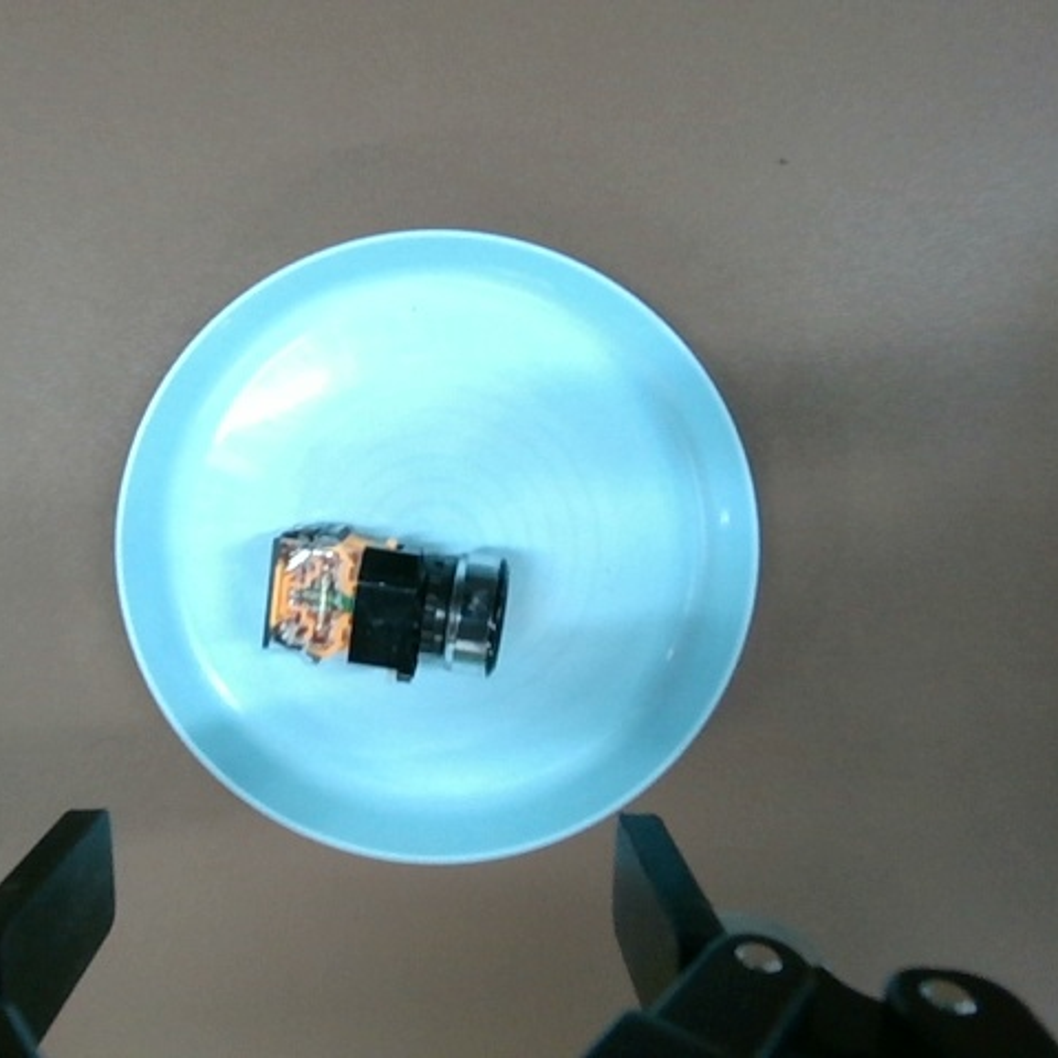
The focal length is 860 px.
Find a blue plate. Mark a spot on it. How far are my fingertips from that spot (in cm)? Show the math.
Where the fingertips would meet: pixel (363, 861), depth ≈ 16.4 cm
Blue plate: pixel (633, 373), depth ≈ 24.7 cm
Ahead = object depth − fingertip depth = 24.7 − 16.4 = 8.3 cm
Right of the fingertips ≈ 7.3 cm
Down from the fingertips ≈ -11.0 cm
Straight-line distance = √(ahead² + right² + down²) = √(8.3² + 7.3² + (-11.0)²) = 15.6 cm
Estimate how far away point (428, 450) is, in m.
0.257
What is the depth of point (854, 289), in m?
0.252
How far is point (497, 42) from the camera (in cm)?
24.4
